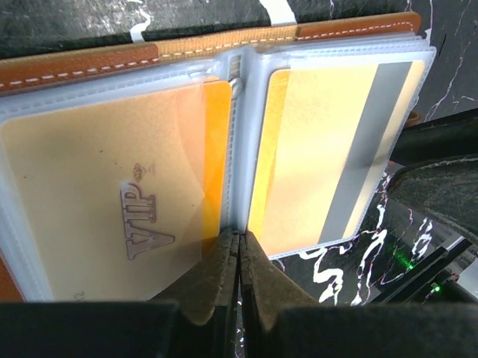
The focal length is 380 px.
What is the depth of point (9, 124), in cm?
7.2
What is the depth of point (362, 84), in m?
0.11
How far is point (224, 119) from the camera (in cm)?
10.1
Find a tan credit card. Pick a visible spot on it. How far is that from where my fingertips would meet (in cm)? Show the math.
Where the fingertips would meet: pixel (237, 236), depth: about 14.9 cm
Tan credit card: pixel (116, 162), depth: about 9.0 cm
Forward = object depth - fingertip depth = 9.0 - 14.9 = -5.9 cm
Right of the fingertips: about -2.8 cm
Down from the fingertips: about -2.5 cm
Total distance = sqrt(forward^2 + right^2 + down^2) = sqrt((-5.9)^2 + (-2.8)^2 + (-2.5)^2) = 7.0 cm
